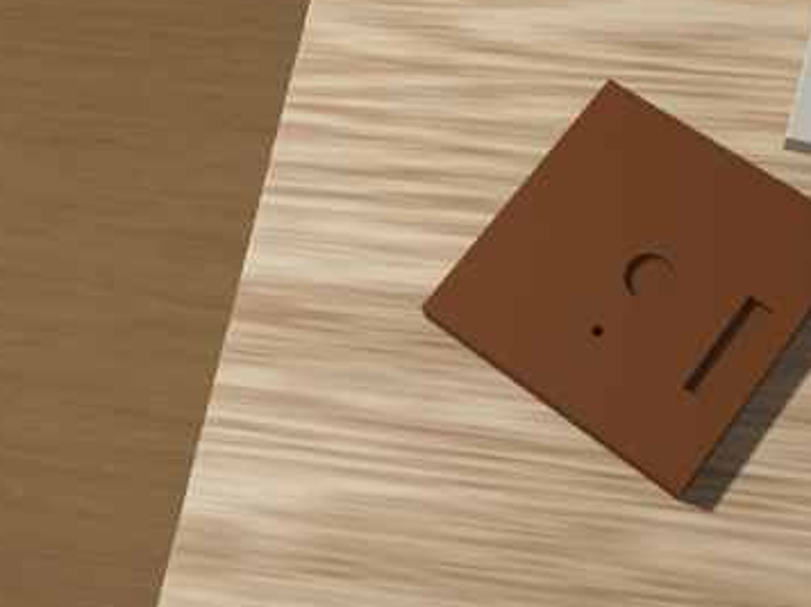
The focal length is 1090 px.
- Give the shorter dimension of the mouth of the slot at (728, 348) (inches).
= 0.4
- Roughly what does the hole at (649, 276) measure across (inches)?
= 0.7
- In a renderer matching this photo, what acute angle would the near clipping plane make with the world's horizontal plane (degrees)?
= 23
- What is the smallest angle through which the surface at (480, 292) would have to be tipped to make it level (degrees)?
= 0
